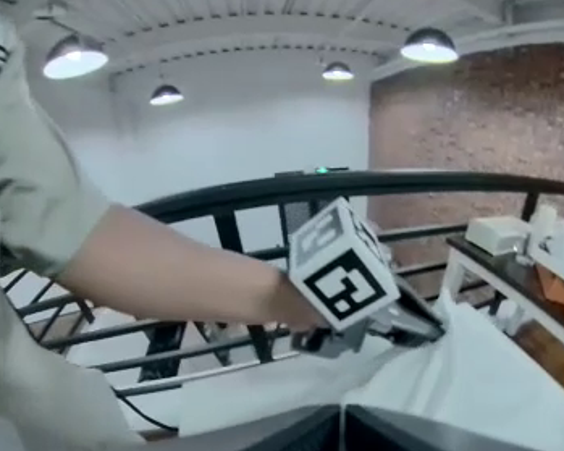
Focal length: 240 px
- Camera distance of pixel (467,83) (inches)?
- roughly 105.6 in
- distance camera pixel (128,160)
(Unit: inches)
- roughly 202.8 in
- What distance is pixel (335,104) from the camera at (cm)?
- roughly 550.7 cm
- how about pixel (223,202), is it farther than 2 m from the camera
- no
